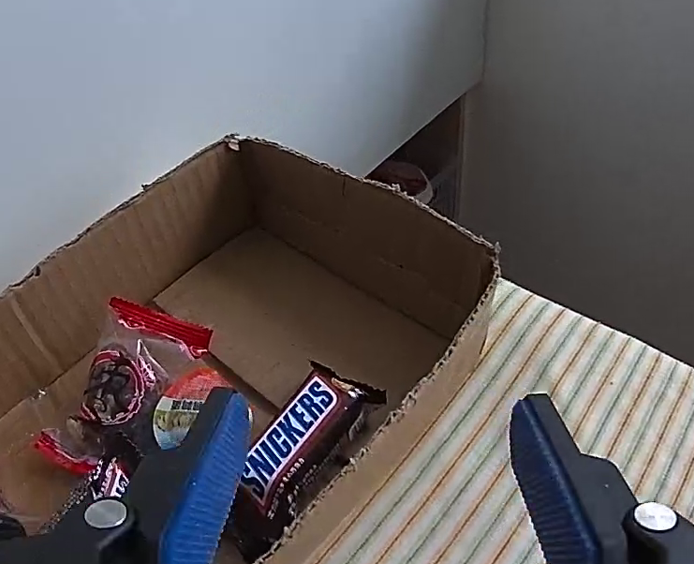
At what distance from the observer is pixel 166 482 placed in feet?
0.290

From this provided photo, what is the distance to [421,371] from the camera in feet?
0.846

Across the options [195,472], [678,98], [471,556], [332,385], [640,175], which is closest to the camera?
[195,472]

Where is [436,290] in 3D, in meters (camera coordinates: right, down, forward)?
(0.041, 0.004, 0.261)

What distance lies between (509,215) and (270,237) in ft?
1.846

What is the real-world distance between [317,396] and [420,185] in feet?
1.786

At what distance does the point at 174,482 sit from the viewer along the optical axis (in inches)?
3.46

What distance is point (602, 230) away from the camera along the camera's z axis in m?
0.714

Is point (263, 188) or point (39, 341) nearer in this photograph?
point (39, 341)

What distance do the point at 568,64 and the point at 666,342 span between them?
433 millimetres

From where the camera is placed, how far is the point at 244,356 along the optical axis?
269mm

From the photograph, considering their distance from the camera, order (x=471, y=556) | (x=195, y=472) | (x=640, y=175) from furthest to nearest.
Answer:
(x=640, y=175)
(x=471, y=556)
(x=195, y=472)

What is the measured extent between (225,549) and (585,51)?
0.607 m

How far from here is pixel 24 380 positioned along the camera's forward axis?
9.90 inches

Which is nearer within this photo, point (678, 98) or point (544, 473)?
point (544, 473)

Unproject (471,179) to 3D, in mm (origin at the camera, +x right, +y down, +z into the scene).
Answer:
(180, -148, 812)

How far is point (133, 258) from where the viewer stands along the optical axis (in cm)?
27.8

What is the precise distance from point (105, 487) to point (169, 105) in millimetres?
241

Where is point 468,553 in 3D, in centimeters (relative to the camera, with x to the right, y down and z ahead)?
(4.6, 10.6, 20.3)

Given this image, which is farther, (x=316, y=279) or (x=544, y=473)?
(x=316, y=279)

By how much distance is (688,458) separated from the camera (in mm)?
215

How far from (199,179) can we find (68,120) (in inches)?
3.47

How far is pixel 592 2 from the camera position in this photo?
53.3cm
